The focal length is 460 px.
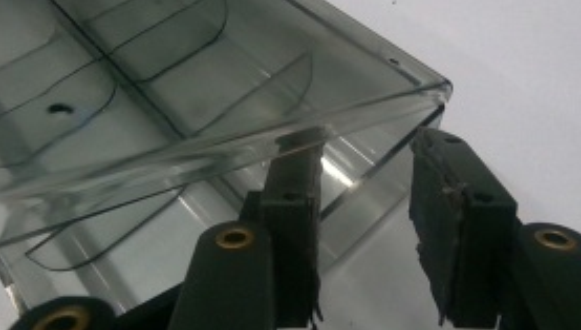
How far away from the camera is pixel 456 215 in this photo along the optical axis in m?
0.075

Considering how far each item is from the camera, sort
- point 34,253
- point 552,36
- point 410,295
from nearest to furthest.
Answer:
point 410,295
point 34,253
point 552,36

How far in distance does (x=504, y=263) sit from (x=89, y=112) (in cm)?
18.2

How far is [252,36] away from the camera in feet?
0.720

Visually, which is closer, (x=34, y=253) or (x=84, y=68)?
(x=34, y=253)

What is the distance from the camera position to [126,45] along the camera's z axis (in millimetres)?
225

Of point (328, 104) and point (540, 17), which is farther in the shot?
point (540, 17)

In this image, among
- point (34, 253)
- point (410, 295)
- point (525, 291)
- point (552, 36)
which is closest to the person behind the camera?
point (525, 291)

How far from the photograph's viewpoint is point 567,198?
163 mm

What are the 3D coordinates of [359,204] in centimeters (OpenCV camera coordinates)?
(2.6, 1.5, 16.7)

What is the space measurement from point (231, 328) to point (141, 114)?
163 millimetres

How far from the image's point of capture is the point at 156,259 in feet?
0.543

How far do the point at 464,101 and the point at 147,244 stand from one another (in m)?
0.139

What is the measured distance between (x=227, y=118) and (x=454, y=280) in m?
0.135

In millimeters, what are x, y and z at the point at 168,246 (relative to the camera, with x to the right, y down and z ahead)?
(-43, 29, 168)

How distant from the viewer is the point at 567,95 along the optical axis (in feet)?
0.614

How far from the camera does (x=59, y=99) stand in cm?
20.8

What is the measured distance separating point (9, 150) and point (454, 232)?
7.37 inches

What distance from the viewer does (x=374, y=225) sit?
0.539ft

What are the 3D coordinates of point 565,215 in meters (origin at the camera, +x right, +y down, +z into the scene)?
(0.100, 0.018, 0.159)

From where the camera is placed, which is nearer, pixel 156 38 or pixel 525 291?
pixel 525 291

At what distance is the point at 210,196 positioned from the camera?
0.579 feet

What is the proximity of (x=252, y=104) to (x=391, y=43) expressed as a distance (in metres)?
0.071
